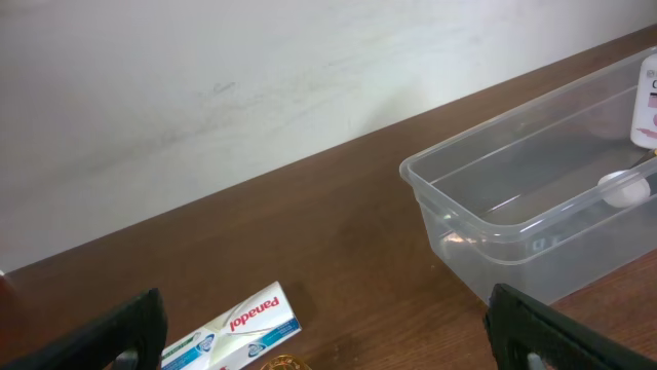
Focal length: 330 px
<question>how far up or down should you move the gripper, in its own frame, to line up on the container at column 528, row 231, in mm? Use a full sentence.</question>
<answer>In the tool frame, the vertical correction needed to align with the container at column 528, row 231 is 37 millimetres down.</answer>
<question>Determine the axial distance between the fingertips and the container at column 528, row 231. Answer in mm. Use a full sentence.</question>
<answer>In the gripper's forward direction, the gap from the tips to the container at column 528, row 231 measures 92 millimetres.</answer>
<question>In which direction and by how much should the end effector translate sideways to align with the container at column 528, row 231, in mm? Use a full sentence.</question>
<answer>With respect to the gripper tips, the lateral displacement of the container at column 528, row 231 is 117 millimetres right.</answer>
